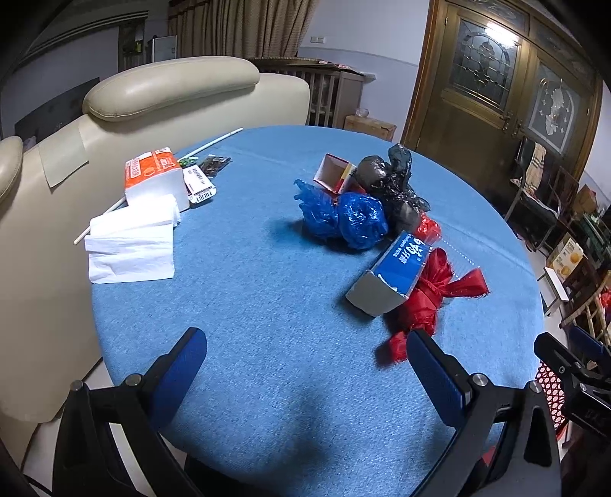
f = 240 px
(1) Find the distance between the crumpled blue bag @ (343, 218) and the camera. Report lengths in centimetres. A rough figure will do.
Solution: 26cm
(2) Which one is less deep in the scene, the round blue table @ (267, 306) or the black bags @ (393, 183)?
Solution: the round blue table
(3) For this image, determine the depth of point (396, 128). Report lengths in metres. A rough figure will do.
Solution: 2.18m
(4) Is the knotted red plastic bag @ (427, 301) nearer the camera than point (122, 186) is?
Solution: yes
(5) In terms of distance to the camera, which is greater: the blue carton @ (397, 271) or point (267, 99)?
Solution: point (267, 99)
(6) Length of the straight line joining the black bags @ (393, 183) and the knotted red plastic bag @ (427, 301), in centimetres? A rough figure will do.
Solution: 16cm
